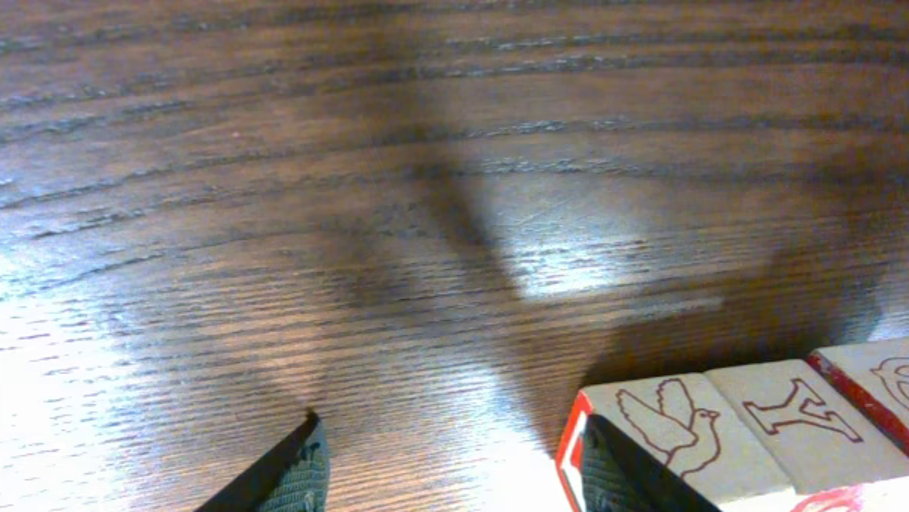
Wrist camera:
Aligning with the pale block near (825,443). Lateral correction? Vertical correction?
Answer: 7.7 cm right, then 0.3 cm down
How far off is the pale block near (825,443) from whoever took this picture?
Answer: about 9.9 cm
